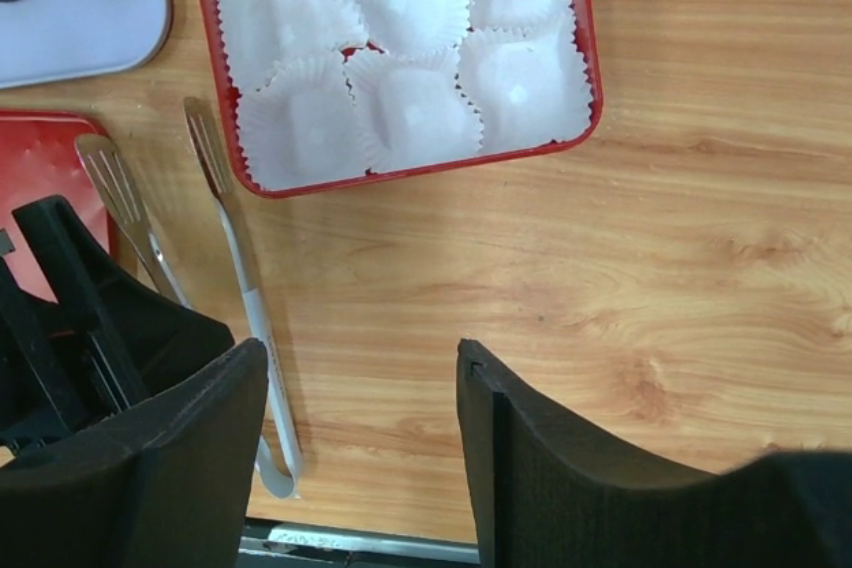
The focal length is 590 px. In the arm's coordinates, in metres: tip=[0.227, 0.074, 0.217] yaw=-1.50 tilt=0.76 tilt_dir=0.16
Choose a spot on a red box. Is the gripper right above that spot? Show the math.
Red box: at (583, 36)
Where the gripper would land: (402, 269)
Error right in the picture ~ 0.090 m
Error up in the picture ~ 0.120 m
Picture right, in the arm's axes = (cos(yaw), sin(yaw)) = (cos(-1.50), sin(-1.50)) = (0.071, -0.997)
Picture up, in the arm's axes = (-sin(yaw), cos(yaw)) = (0.997, 0.071)
Move = error right * picture right + error up * picture up = 0.090 * (0.071, -0.997) + 0.120 * (0.997, 0.071) = (0.126, -0.081) m
Goal = tip + move = (0.227, 0.074) + (0.126, -0.081) = (0.353, -0.007) m
Length of the move = sqrt(0.126**2 + (-0.081)**2) = 0.150 m
Lined up (within 0.02 m)? 0.150 >= 0.02, so no
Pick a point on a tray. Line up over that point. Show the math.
Tray: at (12, 161)
Where the gripper would land: (402, 269)
Error right in the picture ~ -0.240 m
Error up in the picture ~ 0.064 m
Picture right, in the arm's axes = (cos(yaw), sin(yaw)) = (cos(-1.50), sin(-1.50)) = (0.071, -0.997)
Picture up, in the arm's axes = (-sin(yaw), cos(yaw)) = (0.997, 0.071)
Move = error right * picture right + error up * picture up = -0.240 * (0.071, -0.997) + 0.064 * (0.997, 0.071) = (0.047, 0.244) m
Goal = tip + move = (0.227, 0.074) + (0.047, 0.244) = (0.274, 0.318) m
Length of the move = sqrt(0.047**2 + 0.244**2) = 0.248 m
Lined up to begin with (within 0.02 m)? 0.248 >= 0.02, so no
